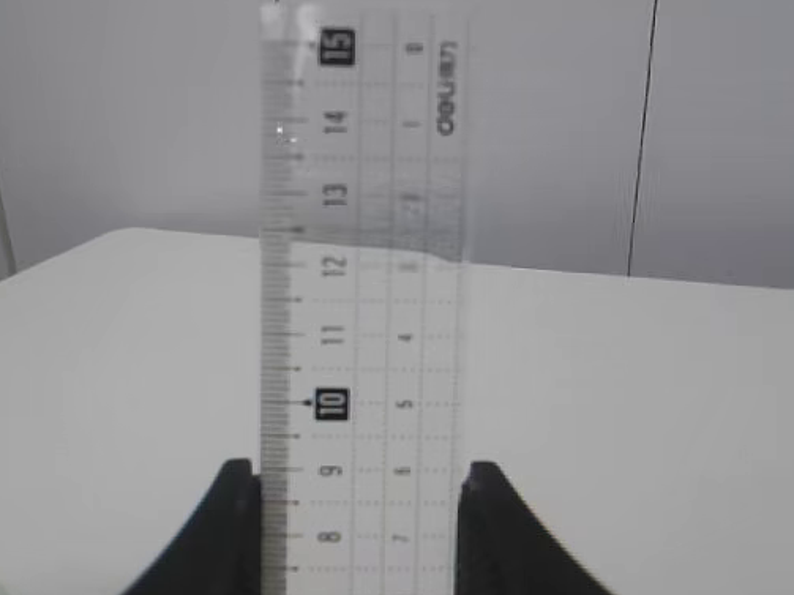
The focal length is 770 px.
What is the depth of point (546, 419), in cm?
52.5
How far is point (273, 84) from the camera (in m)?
0.10
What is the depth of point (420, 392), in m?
0.11
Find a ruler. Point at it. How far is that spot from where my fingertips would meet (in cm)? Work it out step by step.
Where the fingertips would meet: at (355, 480), depth ≈ 12.1 cm
Ruler: at (365, 92), depth ≈ 10.3 cm
Ahead = object depth - fingertip depth = 10.3 - 12.1 = -1.8 cm
Right of the fingertips ≈ 0.1 cm
Down from the fingertips ≈ -5.5 cm
Total distance = √(ahead² + right² + down²) = √((-1.8)² + 0.1² + (-5.5)²) = 5.8 cm
